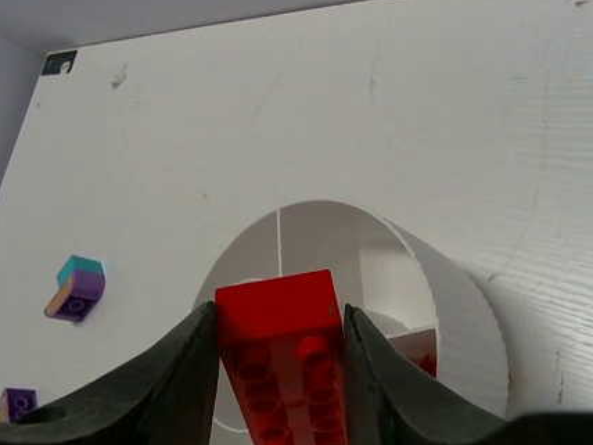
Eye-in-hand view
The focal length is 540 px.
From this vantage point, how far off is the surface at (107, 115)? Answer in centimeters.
64.6

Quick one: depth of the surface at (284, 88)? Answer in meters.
0.444

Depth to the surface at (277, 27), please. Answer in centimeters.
47.6

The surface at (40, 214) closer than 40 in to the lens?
yes

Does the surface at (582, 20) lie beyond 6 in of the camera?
yes

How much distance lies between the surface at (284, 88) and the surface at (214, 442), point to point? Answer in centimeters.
28.2

